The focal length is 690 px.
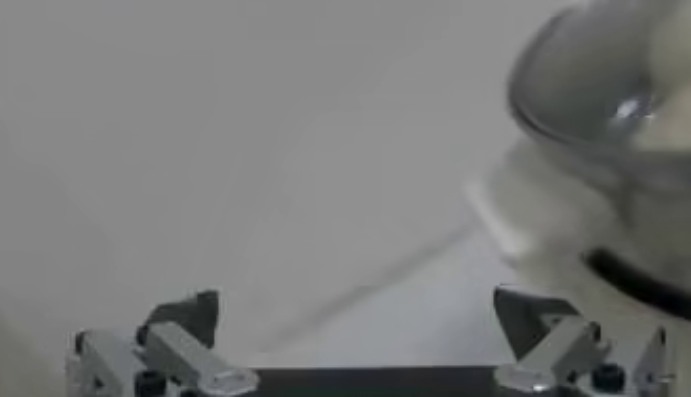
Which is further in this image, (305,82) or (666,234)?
(305,82)

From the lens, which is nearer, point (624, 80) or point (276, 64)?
point (624, 80)

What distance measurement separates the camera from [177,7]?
61.7cm

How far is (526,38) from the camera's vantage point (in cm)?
65.4

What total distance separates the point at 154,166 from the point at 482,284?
0.328 metres

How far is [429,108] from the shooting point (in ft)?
2.196

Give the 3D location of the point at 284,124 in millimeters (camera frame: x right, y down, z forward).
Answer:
(-59, -72, 663)

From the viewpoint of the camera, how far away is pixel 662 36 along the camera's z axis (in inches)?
14.88

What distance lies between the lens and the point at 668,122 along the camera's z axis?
0.288 metres

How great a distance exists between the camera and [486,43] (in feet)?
2.138

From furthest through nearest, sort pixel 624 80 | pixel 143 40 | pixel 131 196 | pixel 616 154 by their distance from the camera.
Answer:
1. pixel 131 196
2. pixel 143 40
3. pixel 624 80
4. pixel 616 154

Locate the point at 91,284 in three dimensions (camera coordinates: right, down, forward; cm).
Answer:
(-26.0, 8.7, 70.5)

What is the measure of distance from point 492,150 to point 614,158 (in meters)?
0.462

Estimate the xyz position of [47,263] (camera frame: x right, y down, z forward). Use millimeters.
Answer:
(-302, 65, 694)

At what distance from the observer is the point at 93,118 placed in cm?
64.7

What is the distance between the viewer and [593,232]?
0.262 meters

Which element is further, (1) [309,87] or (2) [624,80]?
(1) [309,87]

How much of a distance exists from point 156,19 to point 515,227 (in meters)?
0.451

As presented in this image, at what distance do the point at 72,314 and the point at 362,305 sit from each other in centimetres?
29.9

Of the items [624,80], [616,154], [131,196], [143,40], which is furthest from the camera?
[131,196]

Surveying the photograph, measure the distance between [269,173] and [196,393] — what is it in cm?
52.3

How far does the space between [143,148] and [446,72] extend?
0.986ft

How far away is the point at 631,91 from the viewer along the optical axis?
0.397m
